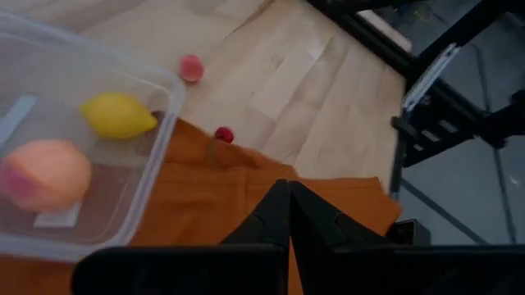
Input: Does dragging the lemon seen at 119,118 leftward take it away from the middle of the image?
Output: yes
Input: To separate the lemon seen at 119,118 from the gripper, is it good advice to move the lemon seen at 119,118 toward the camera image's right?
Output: no
